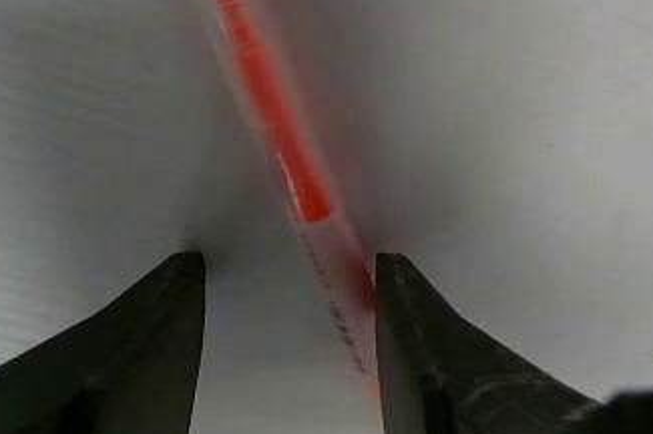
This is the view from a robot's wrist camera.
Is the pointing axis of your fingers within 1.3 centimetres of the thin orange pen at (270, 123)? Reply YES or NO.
NO
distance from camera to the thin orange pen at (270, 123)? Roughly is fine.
13 centimetres
